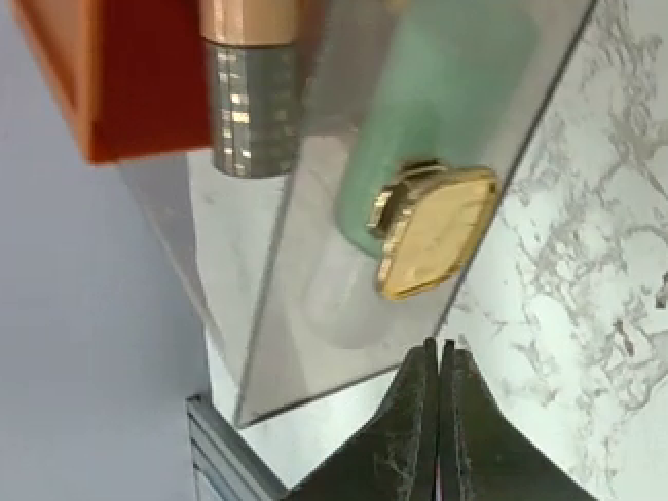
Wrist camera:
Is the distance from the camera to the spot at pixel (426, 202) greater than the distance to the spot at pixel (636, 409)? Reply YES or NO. NO
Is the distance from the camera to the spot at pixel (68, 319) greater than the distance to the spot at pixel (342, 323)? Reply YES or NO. YES
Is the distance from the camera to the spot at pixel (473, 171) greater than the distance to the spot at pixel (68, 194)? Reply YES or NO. NO
